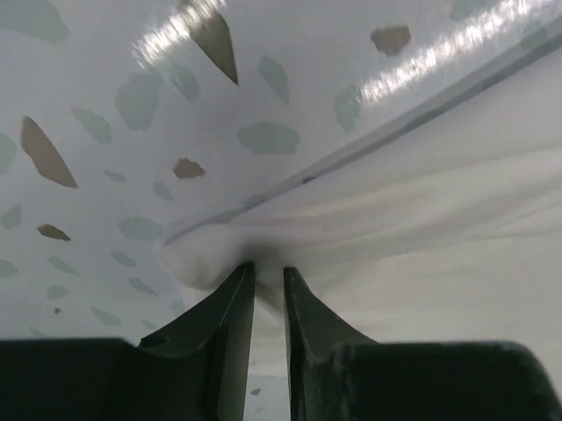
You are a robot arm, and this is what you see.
Input: How far off is point [90, 281] from whoever took this picture? Report lengths in inches. Answer in JSON.
Output: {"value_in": 6}
Input: Ranking point [121, 244] and point [271, 367] by distance from the camera, which comes out farther? Answer in JSON.
Output: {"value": "point [271, 367]"}
Input: Point [32, 231] or point [41, 124]: which one is nearer the camera? Answer in JSON.
Output: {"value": "point [41, 124]"}
Input: Looking at this photo, is point [126, 73] or point [536, 244] farther from where the picture was taken? Answer in JSON.
Output: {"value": "point [536, 244]"}
Input: Can you measure point [41, 124] to point [536, 244]? Report lengths in inches. Answer in JSON.
Output: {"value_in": 8}
